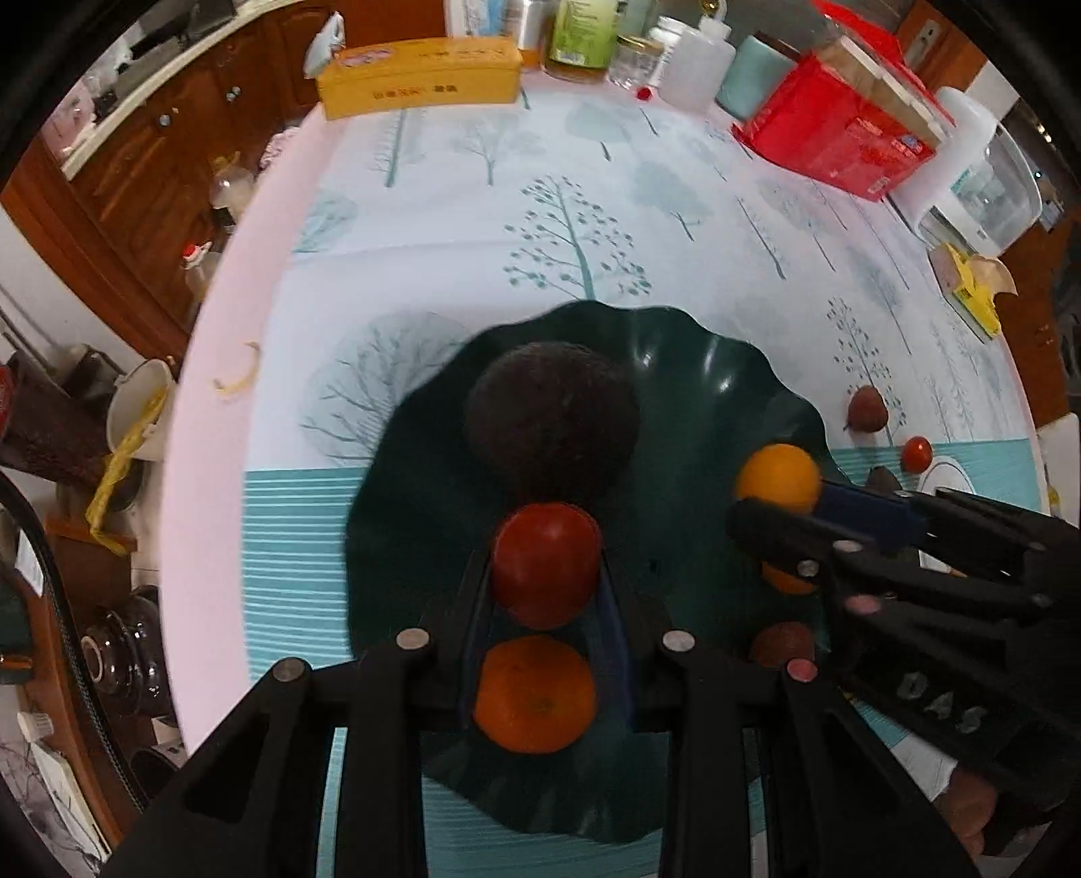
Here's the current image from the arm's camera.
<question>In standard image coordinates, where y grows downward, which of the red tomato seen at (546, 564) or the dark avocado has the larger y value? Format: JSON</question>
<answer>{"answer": "the red tomato"}</answer>
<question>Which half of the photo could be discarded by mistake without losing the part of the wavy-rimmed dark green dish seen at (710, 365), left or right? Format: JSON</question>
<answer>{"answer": "left"}</answer>
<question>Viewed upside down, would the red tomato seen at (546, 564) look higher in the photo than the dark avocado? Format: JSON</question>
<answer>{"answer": "yes"}</answer>
